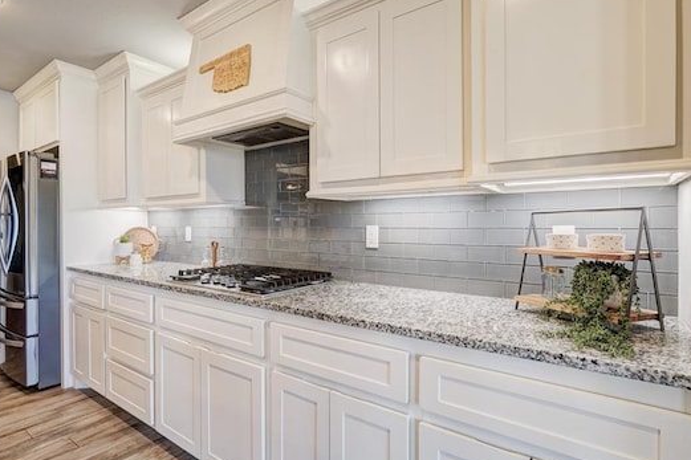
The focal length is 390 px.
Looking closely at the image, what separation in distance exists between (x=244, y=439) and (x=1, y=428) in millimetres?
1787

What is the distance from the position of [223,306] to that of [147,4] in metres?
1.74

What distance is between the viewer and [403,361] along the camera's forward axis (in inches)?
48.7

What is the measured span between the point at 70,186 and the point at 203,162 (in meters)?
1.36

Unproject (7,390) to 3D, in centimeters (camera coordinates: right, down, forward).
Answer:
(-254, 120, 276)

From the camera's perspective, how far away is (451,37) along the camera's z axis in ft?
4.82

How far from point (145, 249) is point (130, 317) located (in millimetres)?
902

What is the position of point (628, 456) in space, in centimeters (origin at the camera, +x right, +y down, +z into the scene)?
(64, 51, 93)

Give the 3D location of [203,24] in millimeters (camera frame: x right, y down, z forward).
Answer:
(-808, -1163, 2160)

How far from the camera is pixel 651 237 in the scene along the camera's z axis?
1.45 m

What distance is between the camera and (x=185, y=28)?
229 cm

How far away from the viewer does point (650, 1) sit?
1087 mm

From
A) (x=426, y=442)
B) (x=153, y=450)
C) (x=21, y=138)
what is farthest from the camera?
(x=21, y=138)

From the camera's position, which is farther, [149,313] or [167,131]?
[167,131]

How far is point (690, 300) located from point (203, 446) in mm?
1989

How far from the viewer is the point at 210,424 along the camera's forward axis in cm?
179

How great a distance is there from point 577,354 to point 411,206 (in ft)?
3.53

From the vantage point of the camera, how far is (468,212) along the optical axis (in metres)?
1.79

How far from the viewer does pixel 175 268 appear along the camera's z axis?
2.81 m

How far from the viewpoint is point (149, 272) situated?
2.57 meters

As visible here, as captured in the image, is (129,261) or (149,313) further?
(129,261)

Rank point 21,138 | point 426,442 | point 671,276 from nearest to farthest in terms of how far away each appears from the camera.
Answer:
point 426,442, point 671,276, point 21,138

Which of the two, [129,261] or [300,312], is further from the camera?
[129,261]
